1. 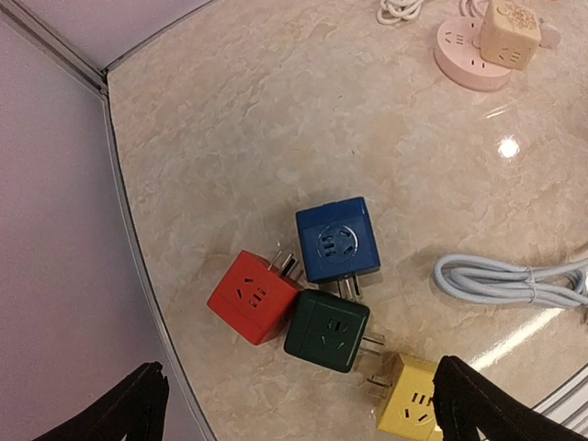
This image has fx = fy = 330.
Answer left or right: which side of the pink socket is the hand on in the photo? left
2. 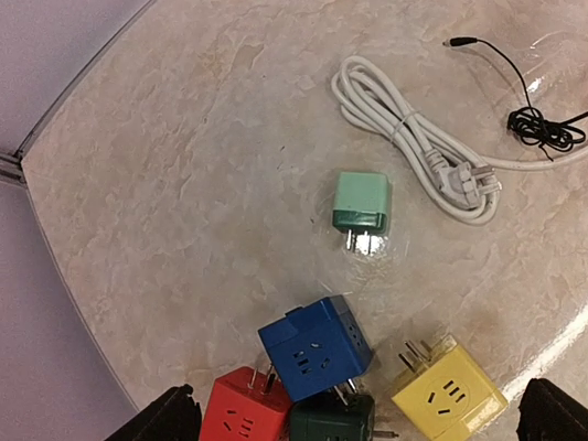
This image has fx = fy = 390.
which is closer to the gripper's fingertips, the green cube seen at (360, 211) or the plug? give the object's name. the plug
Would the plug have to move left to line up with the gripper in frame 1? no
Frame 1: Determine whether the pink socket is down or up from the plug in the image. up
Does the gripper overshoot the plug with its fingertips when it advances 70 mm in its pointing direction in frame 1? no
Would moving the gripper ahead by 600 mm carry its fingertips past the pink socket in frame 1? yes
